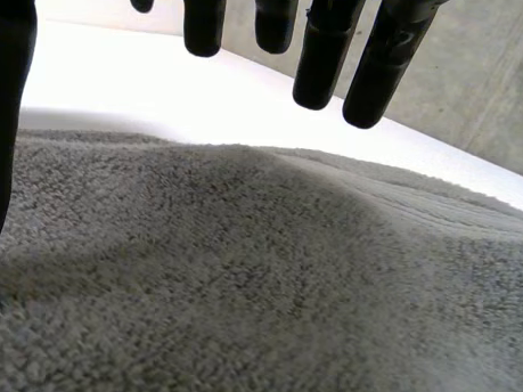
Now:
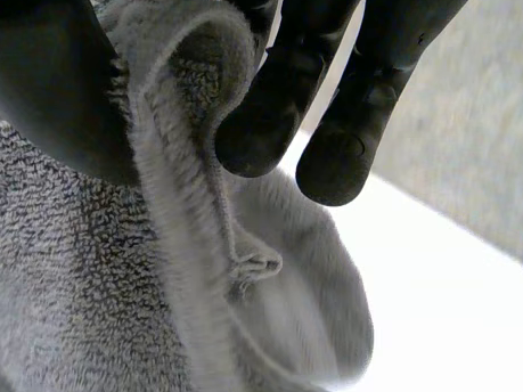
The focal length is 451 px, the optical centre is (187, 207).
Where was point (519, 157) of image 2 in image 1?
[446, 48]
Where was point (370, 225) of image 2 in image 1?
[318, 113]
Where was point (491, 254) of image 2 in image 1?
[428, 139]
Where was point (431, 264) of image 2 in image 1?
[374, 139]
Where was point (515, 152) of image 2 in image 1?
[443, 43]
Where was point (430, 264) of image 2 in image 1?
[373, 139]
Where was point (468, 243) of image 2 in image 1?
[408, 132]
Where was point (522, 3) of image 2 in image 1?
out of view
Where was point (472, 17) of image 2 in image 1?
out of view
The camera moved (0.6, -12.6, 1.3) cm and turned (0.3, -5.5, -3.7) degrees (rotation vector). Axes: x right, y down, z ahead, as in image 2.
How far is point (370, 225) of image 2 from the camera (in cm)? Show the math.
Match in image 1: (318, 113)
Lens distortion: small
With the camera's turn undone = (318, 113) rotated by (-0.3, 5.5, 3.7) degrees = (372, 123)
Parallax in y = 123 − 225 = -102 px
Pixels from centre = 123 − 207 = -84 px
Depth = (focal length × move down − pixels from centre × move ahead) / parallax = (451 × (-12.6) − (-84) × 1.3) / (-102) = (-5682.6 − (-109.2)) / (-102) = -5573.4 / (-102) = 54.6 cm
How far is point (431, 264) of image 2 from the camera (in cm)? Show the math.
Match in image 1: (374, 139)
Lens distortion: small
With the camera's turn undone = (374, 139) rotated by (-0.3, 5.5, 3.7) degrees = (431, 152)
Parallax in y = 152 − 264 = -112 px
Pixels from centre = 152 − 207 = -55 px
Depth = (focal length × move down − pixels from centre × move ahead) / parallax = (451 × (-12.6) − (-55) × 1.3) / (-112) = (-5682.6 − (-71.5)) / (-112) = -5611.1 / (-112) = 50.1 cm
